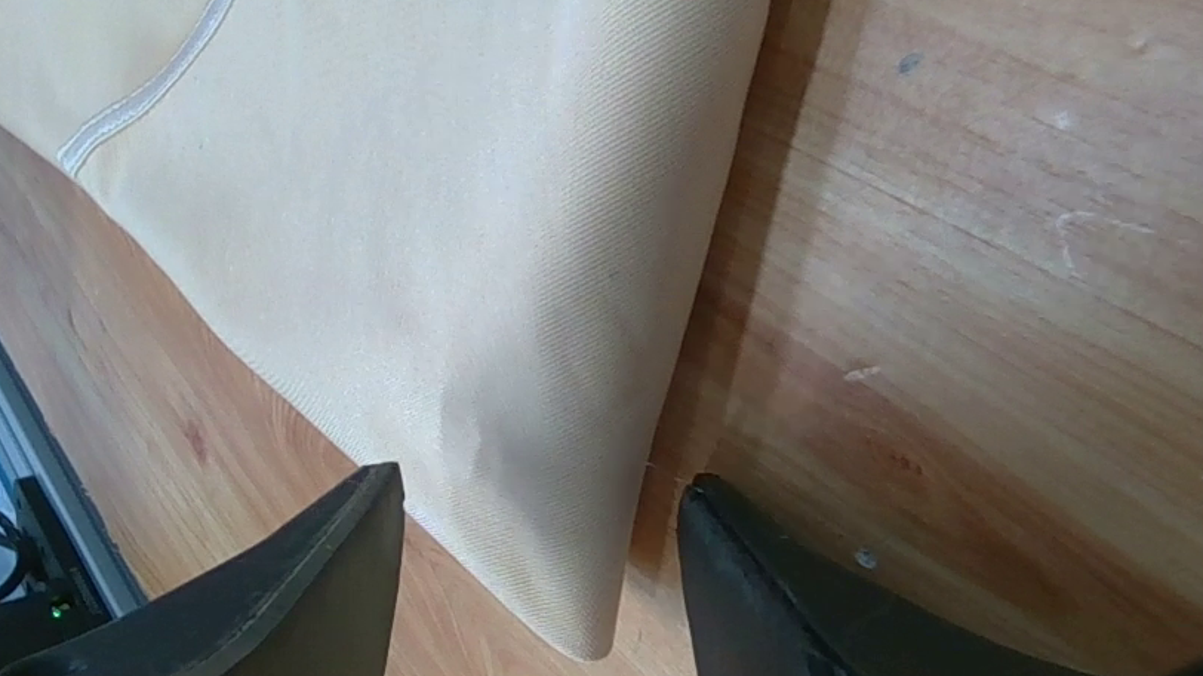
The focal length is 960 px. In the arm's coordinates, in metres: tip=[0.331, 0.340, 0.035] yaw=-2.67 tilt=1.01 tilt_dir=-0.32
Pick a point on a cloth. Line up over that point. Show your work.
Cloth: pixel (374, 61)
Where the gripper would land: (563, 479)
Gap right in the image ~ -0.069 m
Gap up in the image ~ 0.069 m
Image right, in the arm's axes = (cos(yaw), sin(yaw)) = (cos(-2.67), sin(-2.67)) = (-0.891, -0.454)
Image up, in the arm's axes = (-sin(yaw), cos(yaw)) = (0.454, -0.891)
Move = gap right * image right + gap up * image up = -0.069 * (-0.891, -0.454) + 0.069 * (0.454, -0.891) = (0.093, -0.030) m
Target = tip + move = (0.331, 0.340) + (0.093, -0.030) = (0.424, 0.310) m
Distance to move = sqrt(0.093**2 + (-0.030)**2) = 0.098 m
Lined up before the move (within 0.02 m)? 0.098 >= 0.02, so no
